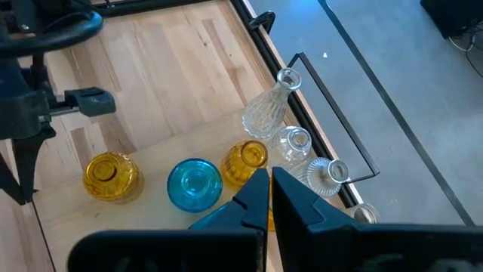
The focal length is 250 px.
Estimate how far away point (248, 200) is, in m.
0.073
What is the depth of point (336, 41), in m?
1.853
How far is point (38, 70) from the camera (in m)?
0.172
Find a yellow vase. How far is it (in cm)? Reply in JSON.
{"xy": [113, 176], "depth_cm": 28.0}
